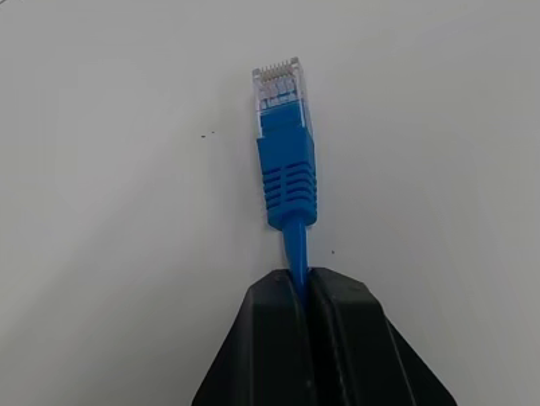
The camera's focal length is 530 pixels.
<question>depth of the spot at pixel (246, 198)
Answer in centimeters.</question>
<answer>Approx. 11.9 centimeters</answer>
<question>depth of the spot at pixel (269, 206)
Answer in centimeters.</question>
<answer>Approx. 10.5 centimeters</answer>
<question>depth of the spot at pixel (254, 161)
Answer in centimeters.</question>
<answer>Approx. 12.5 centimeters</answer>
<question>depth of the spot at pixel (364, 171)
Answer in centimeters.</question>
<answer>Approx. 12.2 centimeters</answer>
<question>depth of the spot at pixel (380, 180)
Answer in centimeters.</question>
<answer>Approx. 12.1 centimeters</answer>
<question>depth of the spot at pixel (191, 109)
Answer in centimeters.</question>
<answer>Approx. 13.5 centimeters</answer>
